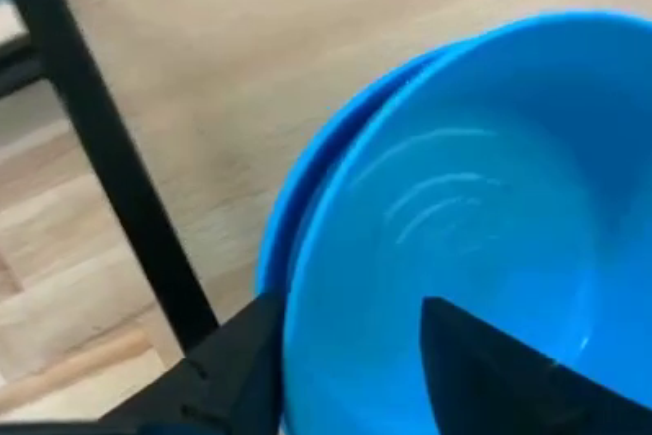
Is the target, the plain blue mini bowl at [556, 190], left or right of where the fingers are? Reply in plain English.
To bring the tool in line with the plain blue mini bowl at [556, 190], nudge it right.
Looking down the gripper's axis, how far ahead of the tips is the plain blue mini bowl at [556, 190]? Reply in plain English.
Ignoring sideways offset, the plain blue mini bowl at [556, 190] is ahead of the fingertips along the tool axis by 0.041 m.
